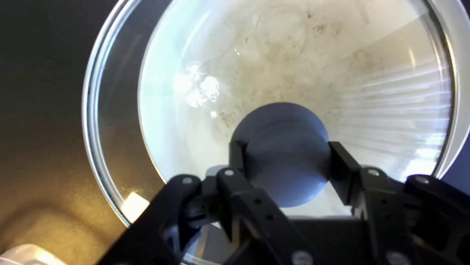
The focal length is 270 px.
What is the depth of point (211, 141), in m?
0.30
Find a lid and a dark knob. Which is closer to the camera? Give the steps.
Lid: at (120, 92), depth ≈ 30.4 cm
Dark knob: at (282, 121), depth ≈ 15.4 cm
Comparison: 15.4 < 30.4
Answer: dark knob
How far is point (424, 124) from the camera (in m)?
0.25
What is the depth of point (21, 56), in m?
0.29
